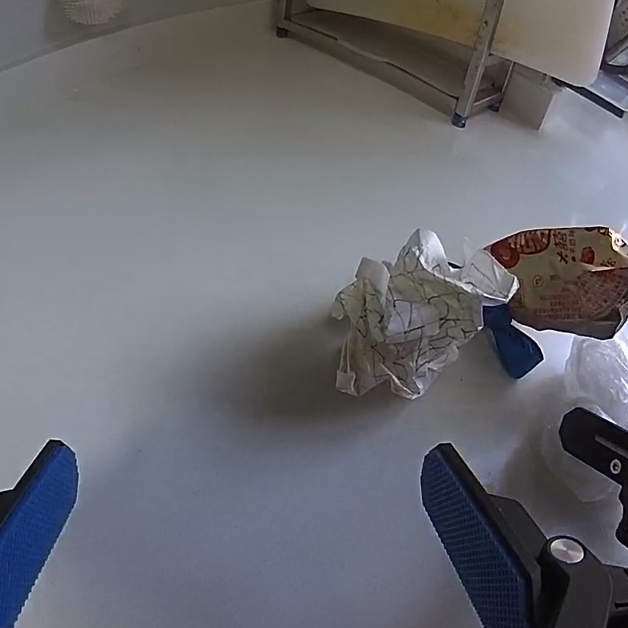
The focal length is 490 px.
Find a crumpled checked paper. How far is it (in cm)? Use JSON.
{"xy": [403, 313], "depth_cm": 15.8}
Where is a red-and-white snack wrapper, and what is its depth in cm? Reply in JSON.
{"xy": [574, 281], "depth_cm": 18.4}
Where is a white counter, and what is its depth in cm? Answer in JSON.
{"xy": [107, 229], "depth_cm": 25.1}
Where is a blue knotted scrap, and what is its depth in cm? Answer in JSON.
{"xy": [514, 345], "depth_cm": 20.1}
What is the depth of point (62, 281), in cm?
22.7
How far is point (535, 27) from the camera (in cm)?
25.6
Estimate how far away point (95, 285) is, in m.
0.23
